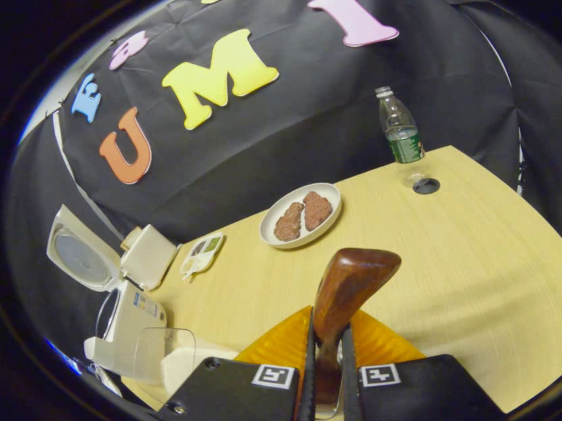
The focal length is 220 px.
Prompt: Estimate depth: the wooden table seen at (465, 279). Use millimetres.
Response: About 163 mm from the camera.

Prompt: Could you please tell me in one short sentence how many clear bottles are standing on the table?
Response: There is one clear bottle on the table.

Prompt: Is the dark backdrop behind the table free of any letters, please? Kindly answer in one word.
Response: No

Prompt: How much distance lies between the spot seen at (149, 256) and the wooden table seen at (465, 279), point to point, in millimetres?
Response: Around 819 mm, point to point.

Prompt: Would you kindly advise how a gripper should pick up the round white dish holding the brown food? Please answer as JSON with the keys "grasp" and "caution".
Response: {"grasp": "Hold the dish firmly by its rim", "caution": "Keep it level and move slowly so the food does not slide off"}

